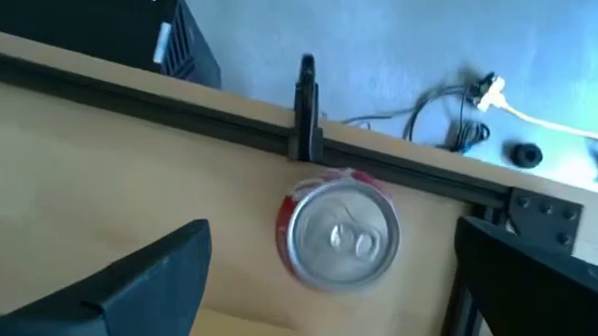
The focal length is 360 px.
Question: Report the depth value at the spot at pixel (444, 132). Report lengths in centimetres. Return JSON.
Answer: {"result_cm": 130.7}

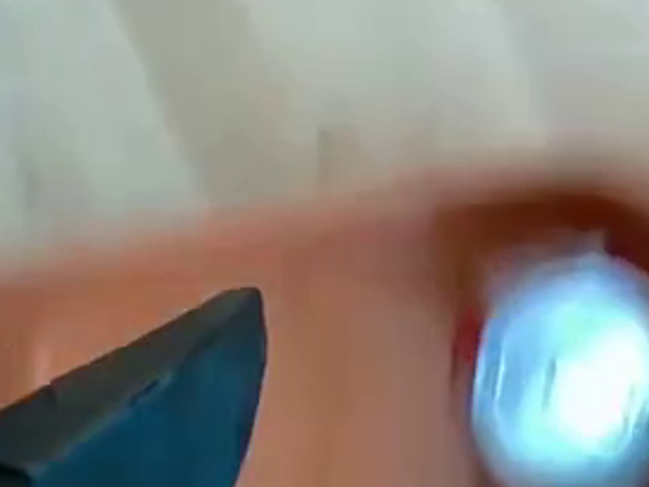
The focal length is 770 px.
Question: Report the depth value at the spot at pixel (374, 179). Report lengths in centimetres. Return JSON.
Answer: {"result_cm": 32.1}

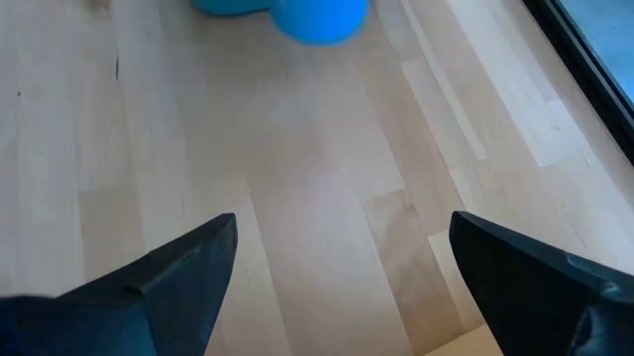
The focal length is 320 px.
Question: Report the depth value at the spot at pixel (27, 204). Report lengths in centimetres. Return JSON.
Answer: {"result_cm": 27.3}

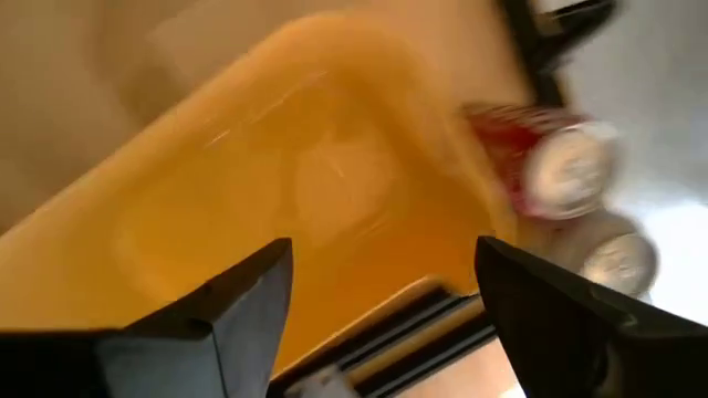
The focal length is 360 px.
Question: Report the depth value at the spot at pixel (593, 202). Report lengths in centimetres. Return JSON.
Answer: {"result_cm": 21.8}

